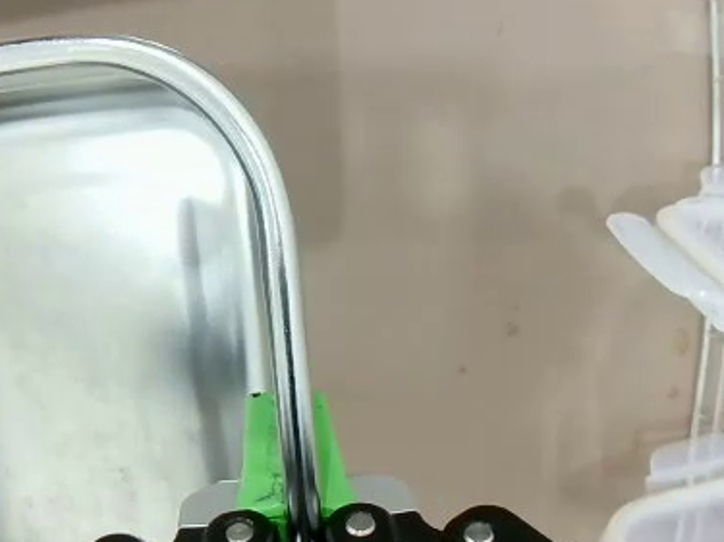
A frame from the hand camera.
Pixel (x=634, y=120) — depth (cm)? Just the number.
27.4
Tell me how far into the scene pixel (x=657, y=0) sits, measured from the camera. [cm] Just the number.
26.6
the depth at pixel (x=551, y=267) (cm)? Just the number.
28.5
Camera distance of pixel (x=597, y=39) (cm)? Just the number.
27.0
Estimate, in the real 3D scene, the distance from pixel (x=551, y=267) to pixel (x=634, y=120). [cm] Just the number.
7.1
For the log: distance between pixel (x=657, y=0) and pixel (x=506, y=490) (cm)? Just the number.
22.3
